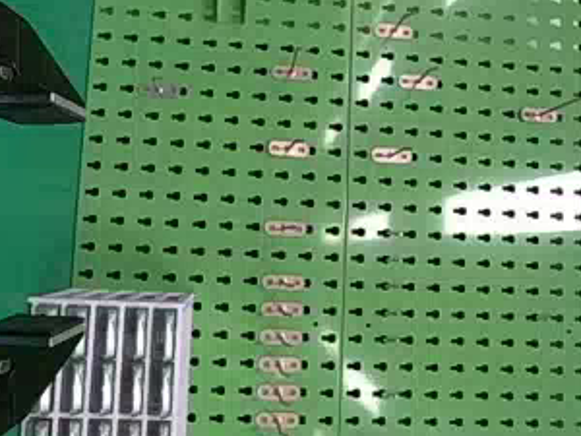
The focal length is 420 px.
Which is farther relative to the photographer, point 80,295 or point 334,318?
point 334,318

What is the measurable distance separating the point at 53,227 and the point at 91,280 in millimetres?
118

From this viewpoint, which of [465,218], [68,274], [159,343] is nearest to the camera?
[159,343]

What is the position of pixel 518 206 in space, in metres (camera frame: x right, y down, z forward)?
(0.444, -0.023, 0.847)

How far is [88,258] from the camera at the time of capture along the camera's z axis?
0.732 metres

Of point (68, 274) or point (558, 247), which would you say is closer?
point (68, 274)

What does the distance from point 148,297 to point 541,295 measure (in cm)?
73.8

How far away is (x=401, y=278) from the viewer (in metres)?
0.806

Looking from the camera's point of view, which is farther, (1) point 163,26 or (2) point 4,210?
(1) point 163,26

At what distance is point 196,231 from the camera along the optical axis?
0.761 meters

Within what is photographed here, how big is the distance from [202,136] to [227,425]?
530 millimetres

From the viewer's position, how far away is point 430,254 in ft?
2.681

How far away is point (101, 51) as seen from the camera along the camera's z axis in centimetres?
75.9

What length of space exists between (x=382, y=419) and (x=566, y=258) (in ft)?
1.568

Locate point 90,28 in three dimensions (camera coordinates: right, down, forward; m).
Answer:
(-0.377, -0.356, 0.756)

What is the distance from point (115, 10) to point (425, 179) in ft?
2.215

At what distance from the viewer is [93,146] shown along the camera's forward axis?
746mm

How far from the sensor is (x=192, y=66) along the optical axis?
2.564 ft

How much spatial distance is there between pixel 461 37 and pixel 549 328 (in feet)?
1.960

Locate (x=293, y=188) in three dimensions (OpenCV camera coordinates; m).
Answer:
(0.004, -0.055, 0.791)

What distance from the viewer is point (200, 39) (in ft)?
2.583

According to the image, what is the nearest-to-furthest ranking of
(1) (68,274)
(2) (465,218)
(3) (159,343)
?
(3) (159,343) → (1) (68,274) → (2) (465,218)

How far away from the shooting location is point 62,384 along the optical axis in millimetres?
574
